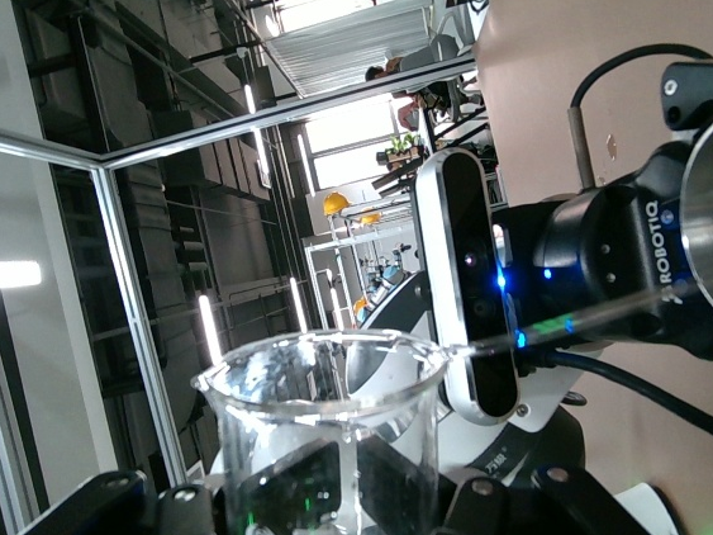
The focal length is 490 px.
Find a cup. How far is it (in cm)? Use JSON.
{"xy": [327, 412], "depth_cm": 9.2}
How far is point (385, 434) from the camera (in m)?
0.10
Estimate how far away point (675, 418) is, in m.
0.66
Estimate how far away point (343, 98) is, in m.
1.39
